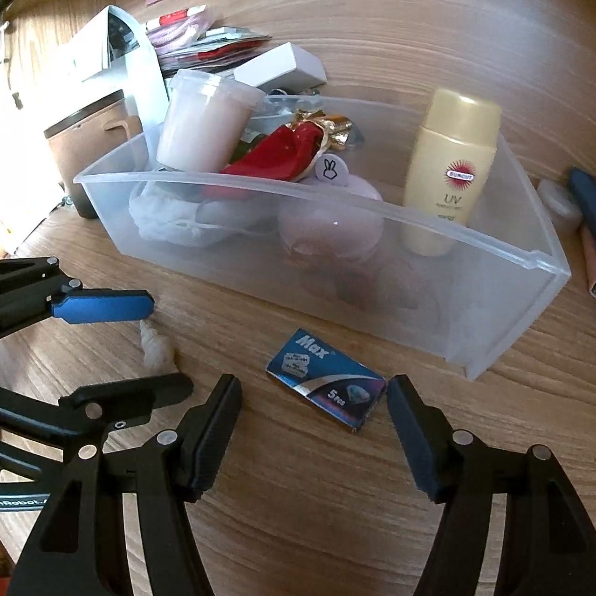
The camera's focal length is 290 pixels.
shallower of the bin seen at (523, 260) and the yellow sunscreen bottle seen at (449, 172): bin
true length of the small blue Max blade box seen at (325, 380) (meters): 0.048
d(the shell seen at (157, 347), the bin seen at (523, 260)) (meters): 0.153
